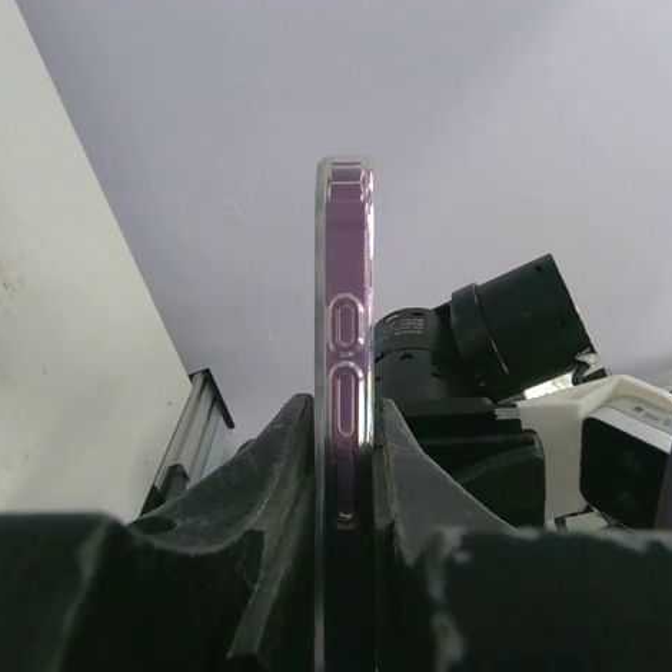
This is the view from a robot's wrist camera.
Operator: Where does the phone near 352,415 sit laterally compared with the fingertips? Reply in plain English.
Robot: Relative to the jaws, the side-to-side position of the phone near 352,415 is 0.003 m to the right.
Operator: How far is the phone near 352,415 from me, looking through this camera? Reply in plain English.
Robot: The depth at the phone near 352,415 is 0.104 m.
